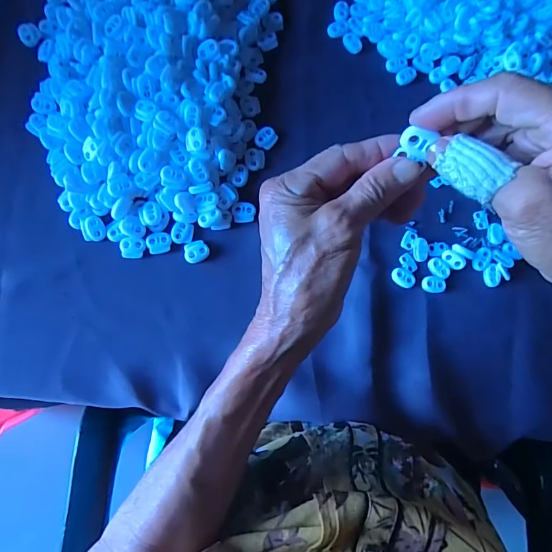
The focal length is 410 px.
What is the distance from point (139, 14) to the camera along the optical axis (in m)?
0.370

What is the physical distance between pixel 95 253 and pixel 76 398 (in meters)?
0.124

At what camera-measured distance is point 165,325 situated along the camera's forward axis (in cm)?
35.7

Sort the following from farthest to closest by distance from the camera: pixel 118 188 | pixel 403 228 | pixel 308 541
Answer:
pixel 403 228 → pixel 118 188 → pixel 308 541

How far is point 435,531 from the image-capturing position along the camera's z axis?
0.891 ft

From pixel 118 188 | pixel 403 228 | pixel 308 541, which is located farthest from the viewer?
pixel 403 228

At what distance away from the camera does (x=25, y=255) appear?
357mm

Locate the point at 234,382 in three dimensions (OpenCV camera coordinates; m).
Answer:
(-0.023, 0.059, 0.225)

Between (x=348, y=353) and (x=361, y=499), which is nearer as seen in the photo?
(x=361, y=499)

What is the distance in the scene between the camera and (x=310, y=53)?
0.413 meters

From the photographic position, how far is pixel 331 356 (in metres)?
0.359

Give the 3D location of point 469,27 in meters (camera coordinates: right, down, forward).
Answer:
(0.190, -0.244, 0.400)

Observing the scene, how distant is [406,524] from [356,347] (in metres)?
0.138

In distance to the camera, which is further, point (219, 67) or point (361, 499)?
point (219, 67)

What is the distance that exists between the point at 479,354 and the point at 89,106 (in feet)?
1.368

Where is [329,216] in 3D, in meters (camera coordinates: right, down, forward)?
(0.026, -0.029, 0.202)

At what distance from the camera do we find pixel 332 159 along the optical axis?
21.3 centimetres

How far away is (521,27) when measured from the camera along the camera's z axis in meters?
0.408

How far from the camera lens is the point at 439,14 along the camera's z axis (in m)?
0.403

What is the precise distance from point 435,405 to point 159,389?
242 mm

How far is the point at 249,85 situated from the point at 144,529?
1.220ft

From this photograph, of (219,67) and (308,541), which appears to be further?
(219,67)

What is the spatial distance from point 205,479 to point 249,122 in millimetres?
306
